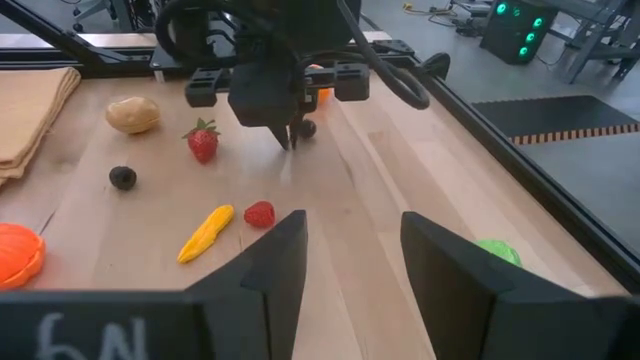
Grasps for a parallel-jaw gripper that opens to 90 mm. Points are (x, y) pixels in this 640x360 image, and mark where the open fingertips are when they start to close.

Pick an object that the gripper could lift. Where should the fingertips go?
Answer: [[100, 190], [147, 174]]

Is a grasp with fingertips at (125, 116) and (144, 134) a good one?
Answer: Yes

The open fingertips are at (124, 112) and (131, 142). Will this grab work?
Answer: Yes

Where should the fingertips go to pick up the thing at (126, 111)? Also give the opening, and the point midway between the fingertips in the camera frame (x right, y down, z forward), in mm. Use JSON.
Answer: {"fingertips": [[105, 133], [165, 115]], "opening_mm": 70, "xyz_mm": [-218, -63, 384]}

